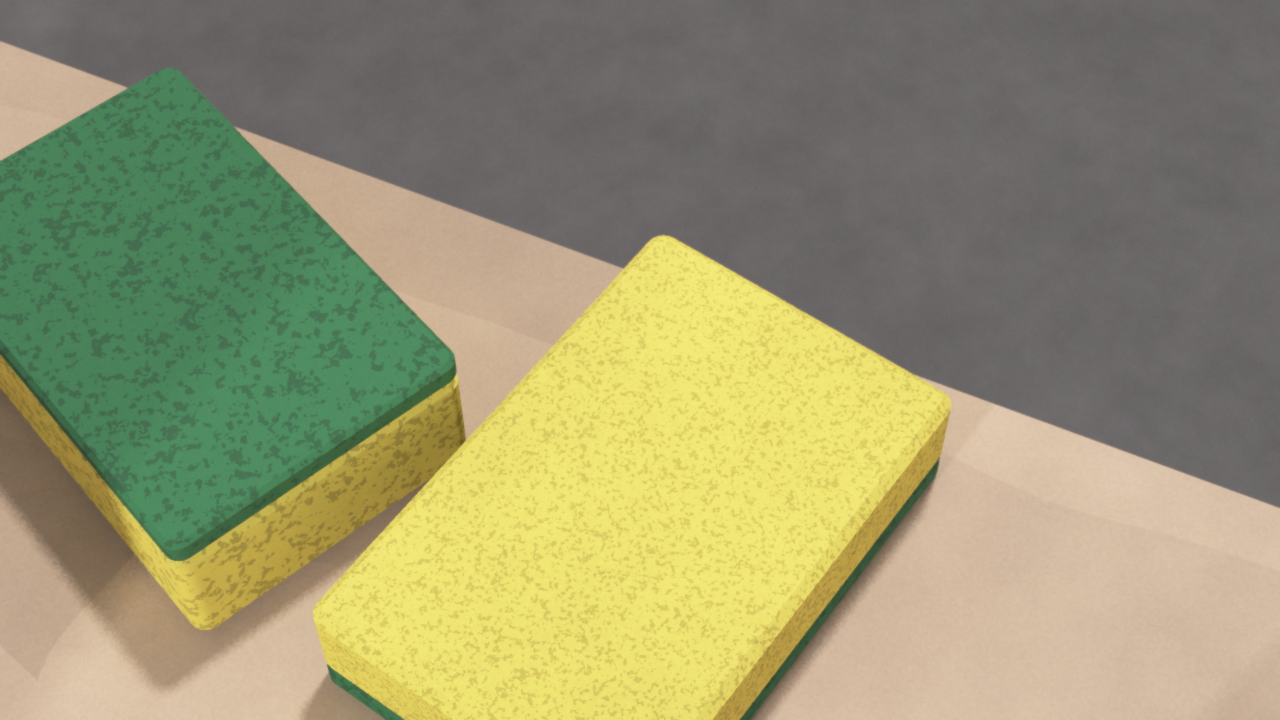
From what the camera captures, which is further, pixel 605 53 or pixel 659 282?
pixel 605 53

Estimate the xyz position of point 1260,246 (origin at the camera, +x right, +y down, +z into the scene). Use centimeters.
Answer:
(44.2, -8.1, 147.9)

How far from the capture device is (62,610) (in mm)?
396

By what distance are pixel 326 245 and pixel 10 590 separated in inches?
3.53

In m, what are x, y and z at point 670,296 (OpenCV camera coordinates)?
(0.006, -0.012, 0.405)

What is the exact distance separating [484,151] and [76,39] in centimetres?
33.9

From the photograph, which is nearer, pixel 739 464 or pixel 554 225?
pixel 739 464

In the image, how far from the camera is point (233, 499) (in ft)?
1.216

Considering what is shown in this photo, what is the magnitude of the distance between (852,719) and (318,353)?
4.73 inches

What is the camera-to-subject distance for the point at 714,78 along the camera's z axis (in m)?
1.572

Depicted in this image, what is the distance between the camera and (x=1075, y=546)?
1.322 ft

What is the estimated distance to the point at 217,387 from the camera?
384mm

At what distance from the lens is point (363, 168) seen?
1524mm

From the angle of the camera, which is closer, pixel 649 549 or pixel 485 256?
pixel 649 549

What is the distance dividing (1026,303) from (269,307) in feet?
3.642

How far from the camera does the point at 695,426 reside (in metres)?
0.388

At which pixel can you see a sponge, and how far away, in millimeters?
(641, 514), 377 millimeters

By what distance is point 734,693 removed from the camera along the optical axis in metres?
0.360
